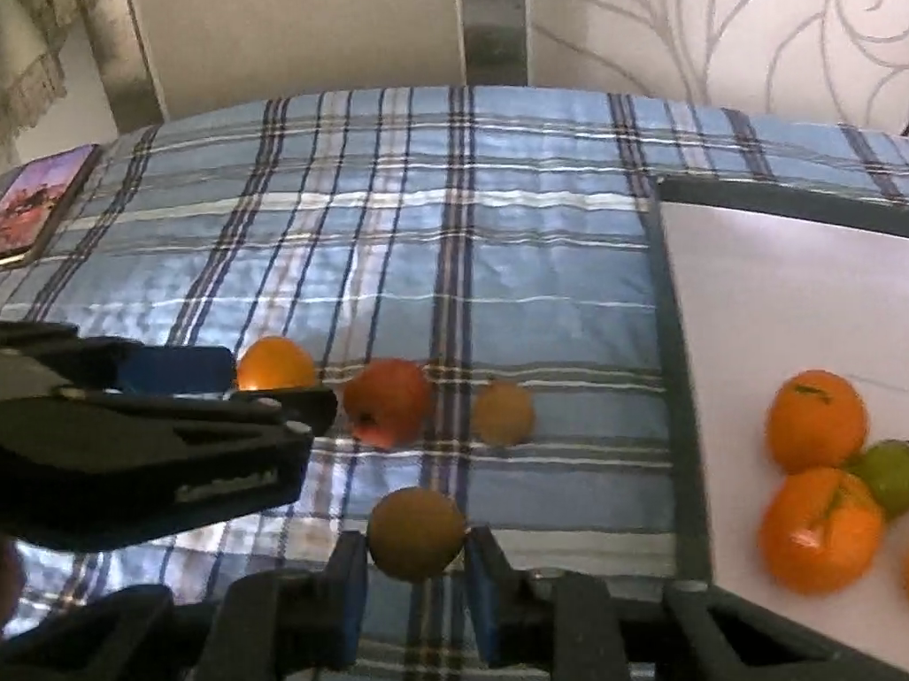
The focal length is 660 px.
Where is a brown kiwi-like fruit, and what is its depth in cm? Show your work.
Location: (417, 526)
Opposite edges: (400, 579), (430, 490)
Span in pixels = √((430 - 400)² + (579 - 490)²) = 94 px
True span ≈ 2.0 cm
Distance = focal length × true span / span in pixels = 660 × 2.0 / 94 = 14.0 cm
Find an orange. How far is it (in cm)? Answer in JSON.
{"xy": [820, 534], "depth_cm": 15.4}
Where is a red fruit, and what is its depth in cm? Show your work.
Location: (388, 402)
Opposite edges: (375, 361), (403, 445)
Span in pixels = √((403 - 375)² + (445 - 361)²) = 89 px
True span ≈ 3.1 cm
Distance = focal length × true span / span in pixels = 660 × 3.1 / 89 = 23.0 cm
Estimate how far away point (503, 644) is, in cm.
9.0
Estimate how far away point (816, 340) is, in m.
0.248
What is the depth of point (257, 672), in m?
0.066
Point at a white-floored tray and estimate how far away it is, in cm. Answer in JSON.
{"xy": [781, 290], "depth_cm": 27.2}
